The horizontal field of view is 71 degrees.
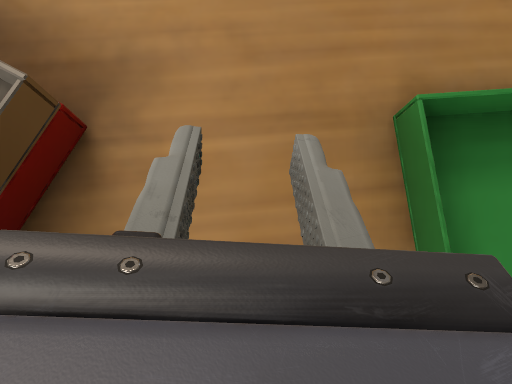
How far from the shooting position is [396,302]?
0.069 m

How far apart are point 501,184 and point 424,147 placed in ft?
0.283

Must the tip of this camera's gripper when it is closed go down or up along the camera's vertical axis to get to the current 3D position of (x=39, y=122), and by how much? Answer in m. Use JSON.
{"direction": "up", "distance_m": 0.023}

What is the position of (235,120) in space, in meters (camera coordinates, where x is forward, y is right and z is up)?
(0.280, -0.016, 0.056)

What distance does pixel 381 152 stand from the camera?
0.282 m

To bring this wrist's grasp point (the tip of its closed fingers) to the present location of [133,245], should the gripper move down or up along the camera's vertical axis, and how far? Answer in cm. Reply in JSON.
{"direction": "down", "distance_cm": 3.0}

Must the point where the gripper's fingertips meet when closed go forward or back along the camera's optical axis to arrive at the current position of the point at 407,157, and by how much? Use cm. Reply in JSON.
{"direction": "forward", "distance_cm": 10.6}

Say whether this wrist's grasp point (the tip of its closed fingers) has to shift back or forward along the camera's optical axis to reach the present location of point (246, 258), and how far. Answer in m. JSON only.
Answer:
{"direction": "back", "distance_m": 0.088}

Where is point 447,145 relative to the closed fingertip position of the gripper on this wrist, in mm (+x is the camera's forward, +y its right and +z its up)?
(119, 154, 17)

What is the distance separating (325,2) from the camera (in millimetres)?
304

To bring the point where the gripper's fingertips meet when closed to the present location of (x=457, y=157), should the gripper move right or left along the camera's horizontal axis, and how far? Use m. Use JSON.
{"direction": "right", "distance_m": 0.161}

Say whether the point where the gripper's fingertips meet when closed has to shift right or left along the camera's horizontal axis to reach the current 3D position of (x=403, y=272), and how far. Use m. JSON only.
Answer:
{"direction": "right", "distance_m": 0.035}

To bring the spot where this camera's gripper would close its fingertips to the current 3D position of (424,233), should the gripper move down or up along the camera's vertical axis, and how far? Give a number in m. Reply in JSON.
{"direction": "down", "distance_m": 0.048}

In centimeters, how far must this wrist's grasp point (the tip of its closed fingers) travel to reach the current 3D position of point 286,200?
11.4

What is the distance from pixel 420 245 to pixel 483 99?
115 mm

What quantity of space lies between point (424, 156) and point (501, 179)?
0.084 metres

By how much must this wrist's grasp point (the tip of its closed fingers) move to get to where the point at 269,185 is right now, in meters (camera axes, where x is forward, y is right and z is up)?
(0.109, 0.014, -0.014)

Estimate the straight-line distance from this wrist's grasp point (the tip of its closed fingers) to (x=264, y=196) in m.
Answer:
0.110

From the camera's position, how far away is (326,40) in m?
0.297

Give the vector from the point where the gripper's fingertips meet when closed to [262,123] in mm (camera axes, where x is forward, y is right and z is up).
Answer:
(118, 9, 34)
